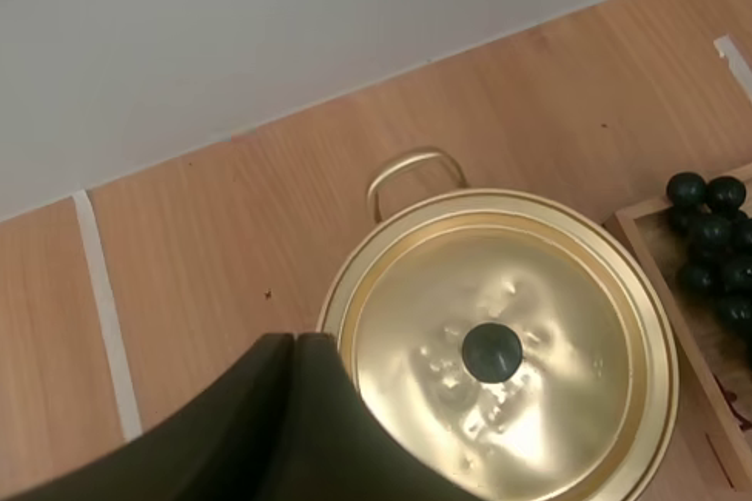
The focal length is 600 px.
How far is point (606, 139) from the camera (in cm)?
39.5
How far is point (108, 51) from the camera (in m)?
0.308
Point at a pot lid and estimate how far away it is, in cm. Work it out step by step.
Location: (501, 350)
Endpoints: (380, 225), (653, 473)
Size in pixels = sqrt((653 - 380)**2 + (473 - 225)**2) = 369 px
True size ~ 17.1 cm
Distance = focal length * true size / size in pixels = 600 * 17.1 / 369 = 27.8 cm
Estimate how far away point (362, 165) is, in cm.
40.9
